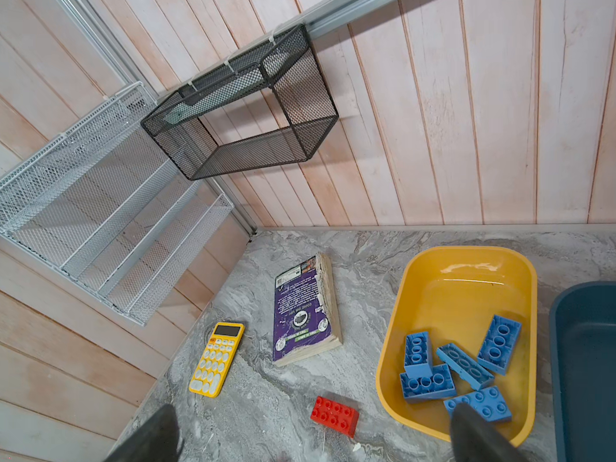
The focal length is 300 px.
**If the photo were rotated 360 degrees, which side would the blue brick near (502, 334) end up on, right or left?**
Right.

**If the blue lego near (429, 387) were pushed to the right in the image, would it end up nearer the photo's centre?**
No.

